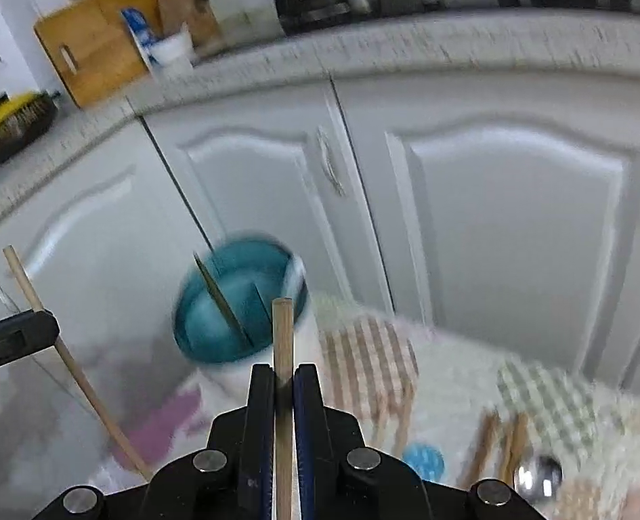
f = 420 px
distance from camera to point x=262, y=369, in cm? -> Around 11.5 cm.
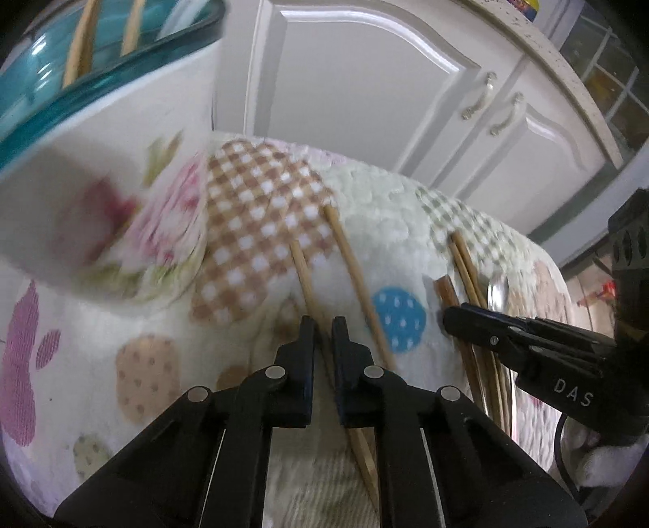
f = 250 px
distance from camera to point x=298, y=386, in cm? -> Around 7.5 cm.
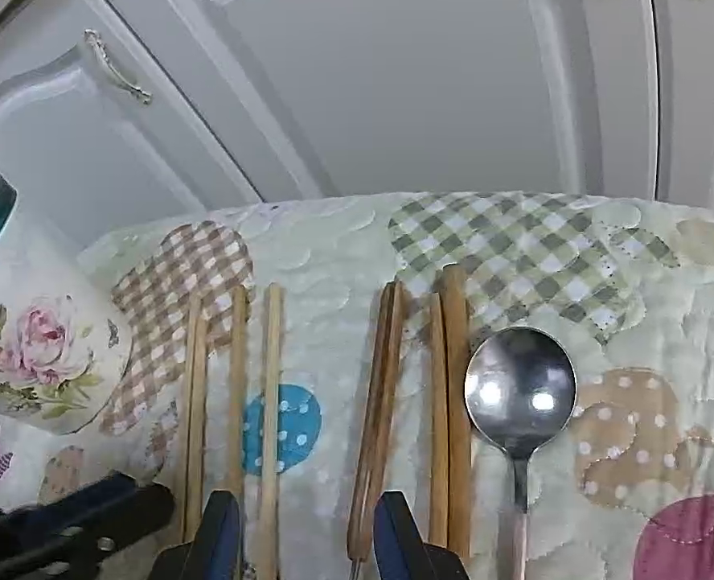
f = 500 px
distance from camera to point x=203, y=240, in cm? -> Around 29.8 cm.
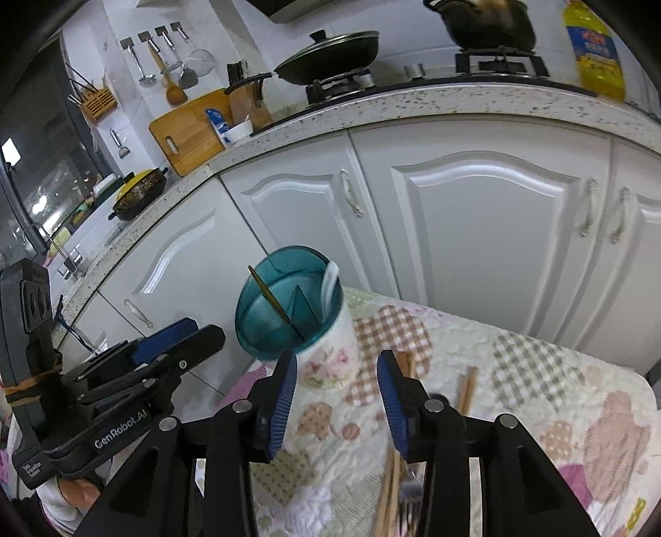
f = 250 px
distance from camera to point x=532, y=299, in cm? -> Around 42.0 cm.
